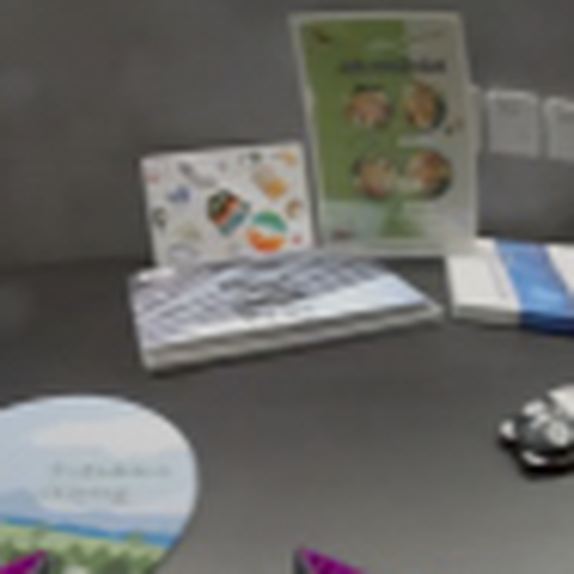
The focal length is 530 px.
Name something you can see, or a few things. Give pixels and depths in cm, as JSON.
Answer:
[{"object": "mouse", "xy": [564, 430], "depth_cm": 33.5}]

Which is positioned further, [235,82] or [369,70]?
[235,82]

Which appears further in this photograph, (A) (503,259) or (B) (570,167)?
(B) (570,167)

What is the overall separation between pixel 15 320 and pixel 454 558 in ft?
1.76

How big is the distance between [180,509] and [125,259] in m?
0.51

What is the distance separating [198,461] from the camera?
353 mm

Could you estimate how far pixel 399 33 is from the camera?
1.930ft

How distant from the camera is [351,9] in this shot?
0.65 meters

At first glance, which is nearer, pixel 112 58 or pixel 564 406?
pixel 564 406

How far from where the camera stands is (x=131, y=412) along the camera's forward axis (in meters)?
0.40

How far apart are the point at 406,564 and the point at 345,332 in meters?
0.27

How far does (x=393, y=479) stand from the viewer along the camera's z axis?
1.103 ft

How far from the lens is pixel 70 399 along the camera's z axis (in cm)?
41.4

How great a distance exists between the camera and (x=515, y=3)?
637 mm

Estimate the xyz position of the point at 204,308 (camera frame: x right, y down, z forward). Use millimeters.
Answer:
(-85, 22, 556)

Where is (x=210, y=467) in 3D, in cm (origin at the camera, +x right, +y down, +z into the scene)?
(-4.9, 12.2, 34.7)

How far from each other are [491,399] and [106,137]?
58.5cm

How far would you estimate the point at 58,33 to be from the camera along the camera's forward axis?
2.090 feet
